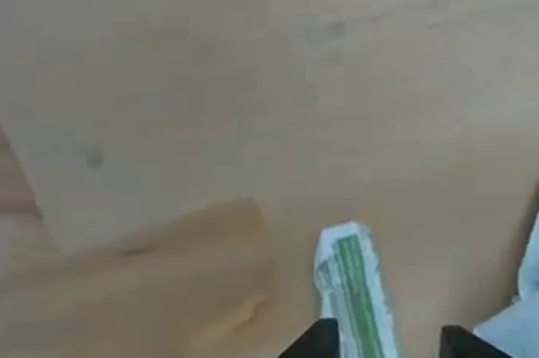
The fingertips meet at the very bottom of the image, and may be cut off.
Along the approach vector, what's the offset from the TCP to the green-striped sachet at [357, 310]?
A) 4.1 cm
B) 34.8 cm
C) 17.0 cm
D) 8.3 cm
Answer:
A
